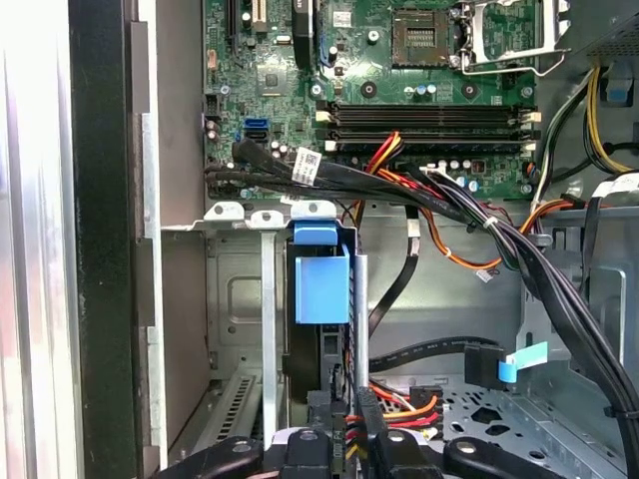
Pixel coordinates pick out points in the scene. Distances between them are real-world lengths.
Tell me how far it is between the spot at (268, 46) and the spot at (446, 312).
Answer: approx. 24.4 cm
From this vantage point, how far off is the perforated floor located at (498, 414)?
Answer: approx. 26.8 cm
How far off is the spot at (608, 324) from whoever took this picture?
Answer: approx. 25.2 cm
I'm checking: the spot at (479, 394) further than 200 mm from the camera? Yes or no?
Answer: yes
